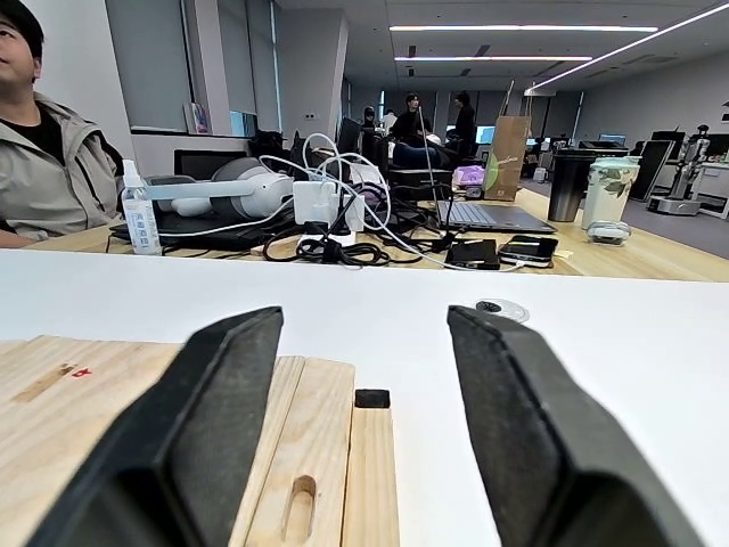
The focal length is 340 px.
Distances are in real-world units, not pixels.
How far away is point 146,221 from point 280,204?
0.226m

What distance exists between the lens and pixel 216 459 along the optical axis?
2.49 inches

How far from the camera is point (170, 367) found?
0.211ft

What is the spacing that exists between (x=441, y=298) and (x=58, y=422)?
1.101 ft

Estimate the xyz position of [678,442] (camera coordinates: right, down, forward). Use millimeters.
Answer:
(187, 88, 204)

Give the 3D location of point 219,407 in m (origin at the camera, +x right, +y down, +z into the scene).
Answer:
(-0.027, 0.021, 0.064)

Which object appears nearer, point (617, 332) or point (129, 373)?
point (129, 373)

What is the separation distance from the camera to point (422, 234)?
2.348 ft

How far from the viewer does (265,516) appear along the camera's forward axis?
0.472ft

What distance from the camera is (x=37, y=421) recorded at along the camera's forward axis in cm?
18.0

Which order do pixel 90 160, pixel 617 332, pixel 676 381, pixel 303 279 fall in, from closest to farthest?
pixel 676 381 < pixel 617 332 < pixel 303 279 < pixel 90 160

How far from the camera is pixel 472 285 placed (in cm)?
43.2

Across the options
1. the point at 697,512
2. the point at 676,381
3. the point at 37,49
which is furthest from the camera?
the point at 37,49

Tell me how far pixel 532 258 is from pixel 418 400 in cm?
40.1

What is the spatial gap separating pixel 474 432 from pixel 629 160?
89.0 centimetres

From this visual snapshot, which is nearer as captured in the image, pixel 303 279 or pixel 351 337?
pixel 351 337

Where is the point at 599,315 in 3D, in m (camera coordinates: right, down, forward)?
(0.244, 0.021, 0.360)

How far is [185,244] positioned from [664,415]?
653 millimetres

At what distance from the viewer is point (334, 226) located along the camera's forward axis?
0.580 meters

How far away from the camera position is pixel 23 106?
2.669 ft

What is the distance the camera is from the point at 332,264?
50.5cm

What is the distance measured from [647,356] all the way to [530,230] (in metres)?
0.509

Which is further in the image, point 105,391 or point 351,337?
point 351,337
